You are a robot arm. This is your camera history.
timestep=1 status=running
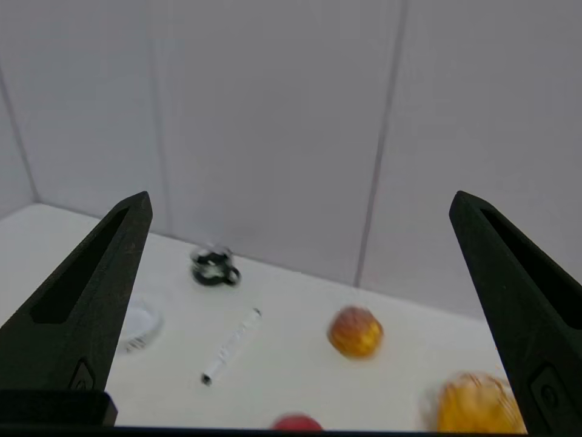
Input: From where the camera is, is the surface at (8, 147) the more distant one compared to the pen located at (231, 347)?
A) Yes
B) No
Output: A
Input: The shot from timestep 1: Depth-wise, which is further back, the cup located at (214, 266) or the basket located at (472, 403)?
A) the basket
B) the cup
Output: B
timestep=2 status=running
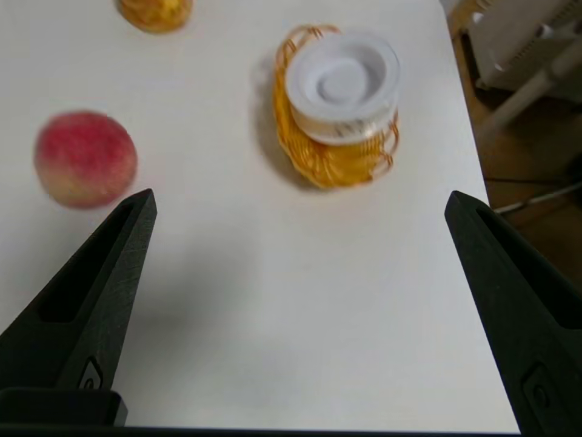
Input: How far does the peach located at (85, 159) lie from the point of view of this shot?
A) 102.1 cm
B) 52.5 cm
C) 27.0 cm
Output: C
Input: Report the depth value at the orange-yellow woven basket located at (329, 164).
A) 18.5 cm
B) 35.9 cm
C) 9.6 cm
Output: B
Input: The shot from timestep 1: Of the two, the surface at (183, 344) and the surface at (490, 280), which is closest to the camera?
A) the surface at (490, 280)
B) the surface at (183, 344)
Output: A
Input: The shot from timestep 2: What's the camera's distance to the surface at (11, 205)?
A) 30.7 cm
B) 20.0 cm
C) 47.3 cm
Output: A
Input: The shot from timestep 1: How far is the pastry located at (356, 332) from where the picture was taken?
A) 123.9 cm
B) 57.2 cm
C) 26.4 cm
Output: B
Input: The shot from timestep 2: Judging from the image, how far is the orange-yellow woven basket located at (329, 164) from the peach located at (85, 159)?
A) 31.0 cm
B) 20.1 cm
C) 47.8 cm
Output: B
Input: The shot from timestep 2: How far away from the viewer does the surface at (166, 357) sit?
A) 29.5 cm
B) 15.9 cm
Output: A
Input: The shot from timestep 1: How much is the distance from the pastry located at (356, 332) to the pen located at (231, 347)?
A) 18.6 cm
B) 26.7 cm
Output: A
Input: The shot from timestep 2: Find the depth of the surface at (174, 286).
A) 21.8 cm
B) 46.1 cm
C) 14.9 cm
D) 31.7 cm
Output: D
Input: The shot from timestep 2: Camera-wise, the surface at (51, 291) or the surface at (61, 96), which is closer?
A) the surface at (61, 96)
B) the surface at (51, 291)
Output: B
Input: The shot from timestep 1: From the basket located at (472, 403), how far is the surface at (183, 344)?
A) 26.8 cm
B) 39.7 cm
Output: B
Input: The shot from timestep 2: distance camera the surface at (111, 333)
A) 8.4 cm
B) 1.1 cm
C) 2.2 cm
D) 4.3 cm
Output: A
